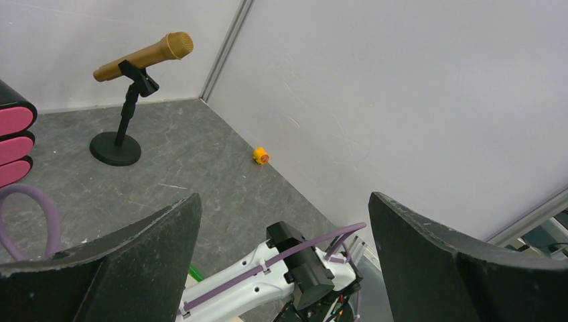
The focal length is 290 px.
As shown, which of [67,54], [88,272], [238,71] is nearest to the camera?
[88,272]

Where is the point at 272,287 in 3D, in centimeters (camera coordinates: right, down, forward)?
(-1.8, 14.4, 33.3)

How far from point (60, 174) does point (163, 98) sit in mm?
454

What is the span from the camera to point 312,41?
2.906 feet

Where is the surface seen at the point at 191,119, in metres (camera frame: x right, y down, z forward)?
(-0.325, -0.142, 0.965)

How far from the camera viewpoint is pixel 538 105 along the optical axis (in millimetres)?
665

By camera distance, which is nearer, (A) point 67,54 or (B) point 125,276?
(B) point 125,276

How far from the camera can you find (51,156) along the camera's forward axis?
605 mm

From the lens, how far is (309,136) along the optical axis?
0.971 meters

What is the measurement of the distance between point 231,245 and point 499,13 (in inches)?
32.34

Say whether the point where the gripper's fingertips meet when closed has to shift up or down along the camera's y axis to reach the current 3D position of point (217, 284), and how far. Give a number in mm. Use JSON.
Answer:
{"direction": "down", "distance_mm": 120}

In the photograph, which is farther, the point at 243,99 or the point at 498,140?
the point at 243,99

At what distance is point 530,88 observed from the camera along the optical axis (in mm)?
665

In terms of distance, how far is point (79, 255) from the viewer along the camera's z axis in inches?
2.82

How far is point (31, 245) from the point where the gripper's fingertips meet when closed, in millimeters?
546

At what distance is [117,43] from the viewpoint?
28.58 inches

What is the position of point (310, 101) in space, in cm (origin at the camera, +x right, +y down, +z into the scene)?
(7.1, -19.5, 93.7)

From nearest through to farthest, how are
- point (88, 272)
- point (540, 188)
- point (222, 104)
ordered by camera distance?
point (88, 272) < point (540, 188) < point (222, 104)

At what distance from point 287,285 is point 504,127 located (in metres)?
0.688

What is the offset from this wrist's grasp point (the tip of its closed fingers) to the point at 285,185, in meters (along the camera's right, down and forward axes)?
(-0.010, 0.059, 0.826)

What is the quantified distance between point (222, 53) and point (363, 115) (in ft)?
1.803

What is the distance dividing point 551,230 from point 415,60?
0.663 m

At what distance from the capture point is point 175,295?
0.371ft

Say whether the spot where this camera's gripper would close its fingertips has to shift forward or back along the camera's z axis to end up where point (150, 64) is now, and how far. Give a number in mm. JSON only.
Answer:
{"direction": "forward", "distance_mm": 422}

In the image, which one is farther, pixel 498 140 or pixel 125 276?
pixel 498 140

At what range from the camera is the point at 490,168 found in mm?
740

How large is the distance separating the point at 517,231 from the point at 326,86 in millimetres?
648
